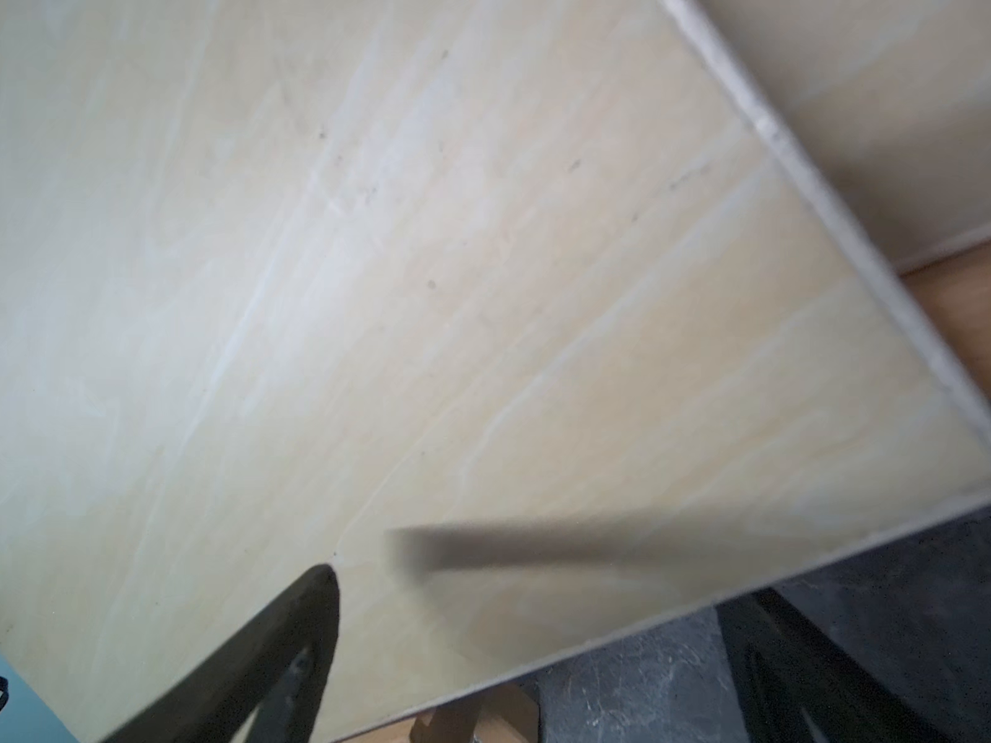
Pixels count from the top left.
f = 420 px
Prompt: Sideways adjustment for the pale plywood board seen at <375, 267>?
Response: left: 1.3 inches

Prompt: The pale plywood board seen at <375, 267> — how far ahead of the fingertips along the approach axis?
Response: 0.9 inches

Prompt: In the tool frame, where vertically is the pale plywood board seen at <375, 267> compared with the gripper's line of pointing?
Response: up: 2.6 inches

